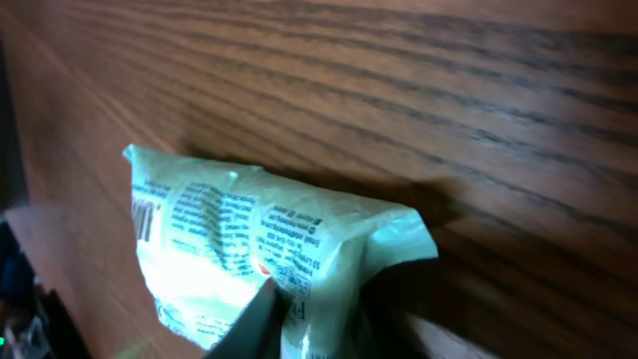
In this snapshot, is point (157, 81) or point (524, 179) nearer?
point (524, 179)

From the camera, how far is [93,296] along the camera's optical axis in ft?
1.057

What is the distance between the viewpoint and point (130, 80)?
17.0 centimetres

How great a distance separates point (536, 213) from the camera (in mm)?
69

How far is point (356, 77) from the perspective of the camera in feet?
0.289

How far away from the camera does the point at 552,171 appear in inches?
2.57

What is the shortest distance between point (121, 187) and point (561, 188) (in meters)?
0.230

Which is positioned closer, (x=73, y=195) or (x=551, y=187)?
(x=551, y=187)

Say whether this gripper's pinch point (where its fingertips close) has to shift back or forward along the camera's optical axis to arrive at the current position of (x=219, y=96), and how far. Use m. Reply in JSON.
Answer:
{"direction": "forward", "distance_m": 0.031}

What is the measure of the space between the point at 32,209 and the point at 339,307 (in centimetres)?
50.9

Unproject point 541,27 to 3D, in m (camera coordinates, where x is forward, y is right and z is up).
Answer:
(0.061, 0.043, 0.029)

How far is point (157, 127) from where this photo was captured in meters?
0.163

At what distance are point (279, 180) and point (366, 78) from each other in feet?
0.131

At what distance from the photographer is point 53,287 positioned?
1.480 ft

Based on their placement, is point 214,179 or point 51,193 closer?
point 214,179

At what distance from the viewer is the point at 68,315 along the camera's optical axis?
423 millimetres

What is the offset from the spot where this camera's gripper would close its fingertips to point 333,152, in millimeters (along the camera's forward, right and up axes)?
(4, 5, 43)

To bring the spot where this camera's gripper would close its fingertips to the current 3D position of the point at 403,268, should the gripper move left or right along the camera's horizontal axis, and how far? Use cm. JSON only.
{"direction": "right", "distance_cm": 2.5}

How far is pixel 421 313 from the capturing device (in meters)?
0.092

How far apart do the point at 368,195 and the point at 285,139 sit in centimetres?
3.5

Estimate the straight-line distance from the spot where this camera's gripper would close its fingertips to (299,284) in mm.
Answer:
20

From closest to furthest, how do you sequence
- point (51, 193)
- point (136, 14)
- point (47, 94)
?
point (136, 14) < point (47, 94) < point (51, 193)

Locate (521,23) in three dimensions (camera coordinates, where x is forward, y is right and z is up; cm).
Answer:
(6.3, 4.1, 3.0)

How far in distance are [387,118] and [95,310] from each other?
37.8 cm

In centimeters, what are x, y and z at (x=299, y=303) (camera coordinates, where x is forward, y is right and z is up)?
(7.8, -0.4, -3.0)

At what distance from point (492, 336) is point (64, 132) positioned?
316 mm

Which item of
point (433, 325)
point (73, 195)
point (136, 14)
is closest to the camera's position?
point (433, 325)
